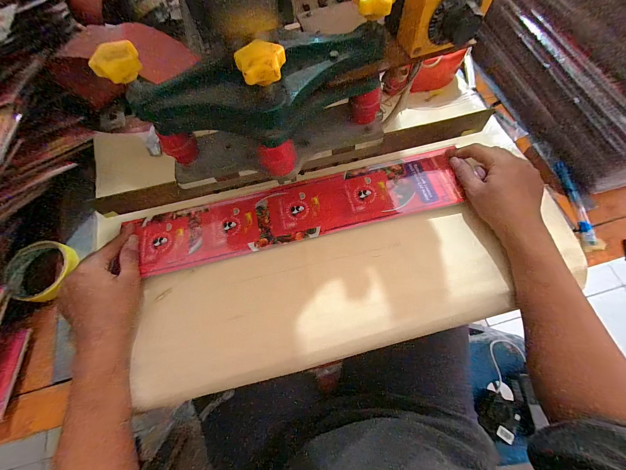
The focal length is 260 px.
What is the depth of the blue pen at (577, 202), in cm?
38.3
